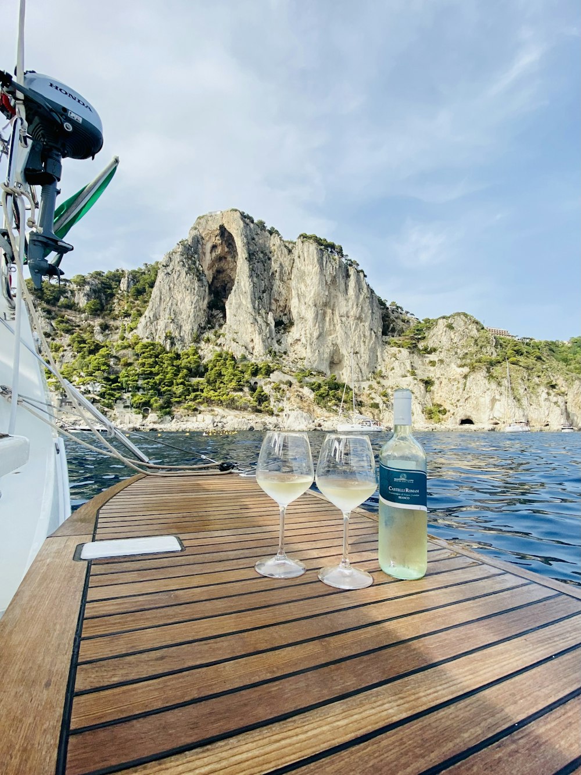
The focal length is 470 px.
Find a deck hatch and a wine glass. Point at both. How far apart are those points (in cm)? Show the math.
Deck hatch: pixel (128, 547), depth ≈ 86.1 cm
Wine glass: pixel (345, 495), depth ≈ 70.7 cm
Gap in the image plane ≈ 40.7 cm
Depth gap = 86.1 − 70.7 = 15.4 cm
Distance = √(gap in the image plane² + depth gap²) = √(40.7² + 15.4²) = 43.5 cm
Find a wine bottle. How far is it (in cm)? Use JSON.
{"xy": [404, 498], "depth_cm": 71.0}
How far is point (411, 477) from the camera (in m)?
0.705
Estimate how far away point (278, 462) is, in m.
0.745
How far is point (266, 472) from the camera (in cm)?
74.5
